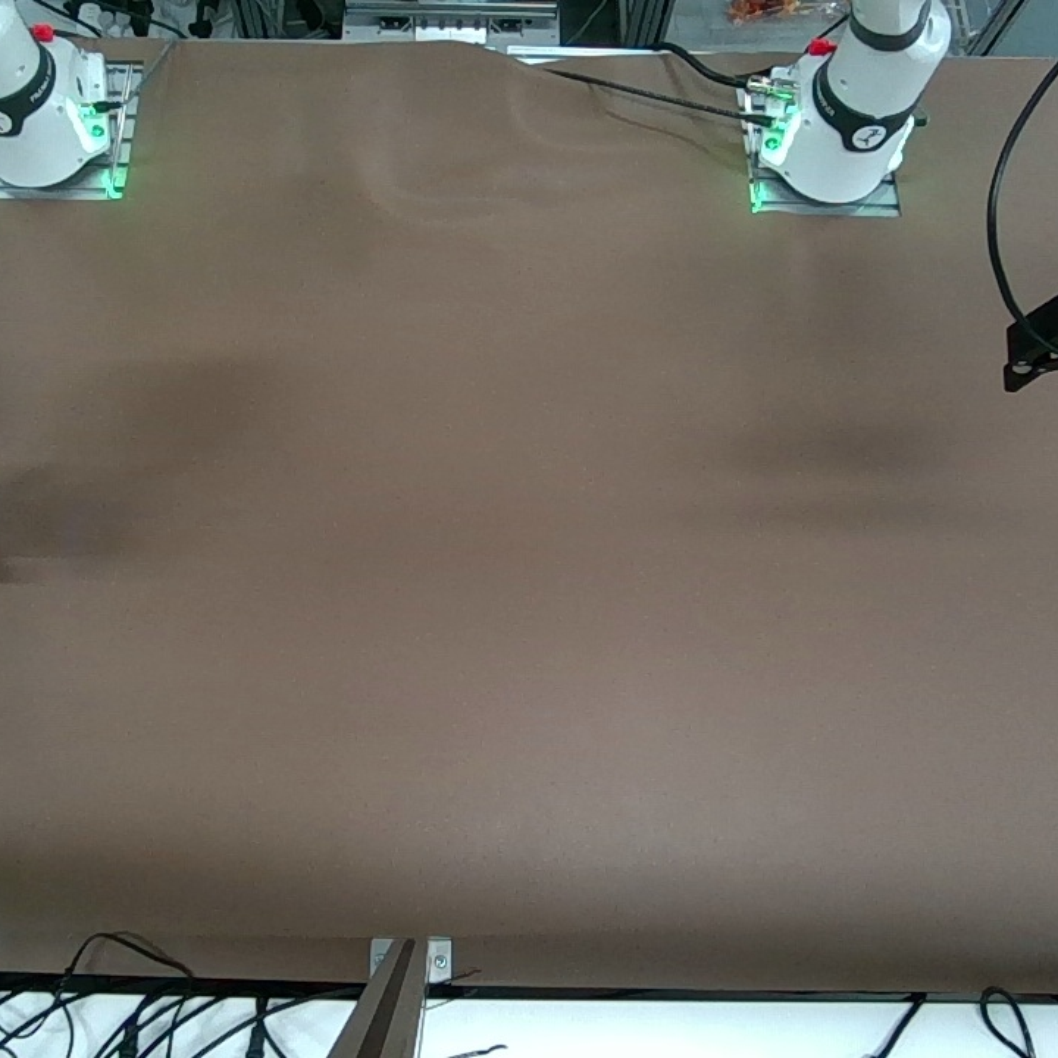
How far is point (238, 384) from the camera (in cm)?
116.4
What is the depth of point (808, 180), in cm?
122.8
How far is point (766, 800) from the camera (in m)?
1.01
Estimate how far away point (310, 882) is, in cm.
98.2
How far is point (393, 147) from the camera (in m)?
1.26
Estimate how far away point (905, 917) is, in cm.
97.3
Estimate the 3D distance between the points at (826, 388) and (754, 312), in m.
0.13
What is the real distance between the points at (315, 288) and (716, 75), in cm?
62.5
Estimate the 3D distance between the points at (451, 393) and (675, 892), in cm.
60.9
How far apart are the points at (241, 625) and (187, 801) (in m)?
0.20
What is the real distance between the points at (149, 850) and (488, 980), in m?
0.37
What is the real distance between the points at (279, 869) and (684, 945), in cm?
41.7
